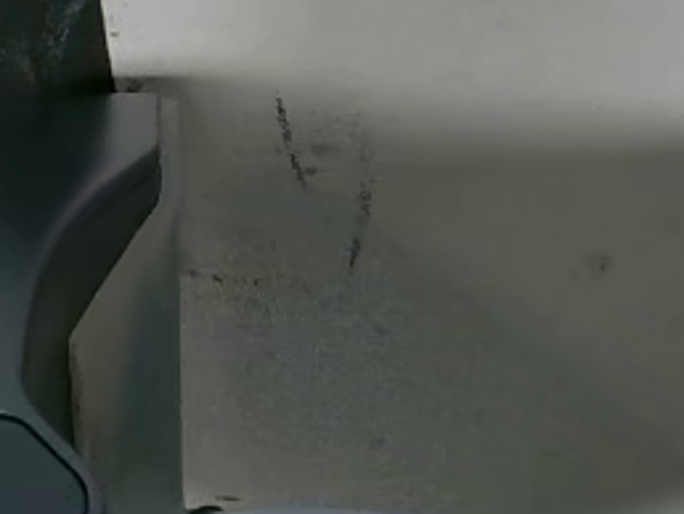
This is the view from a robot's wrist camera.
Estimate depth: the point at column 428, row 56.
5 inches
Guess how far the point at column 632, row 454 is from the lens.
7 inches
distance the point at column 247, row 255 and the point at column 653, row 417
3 inches
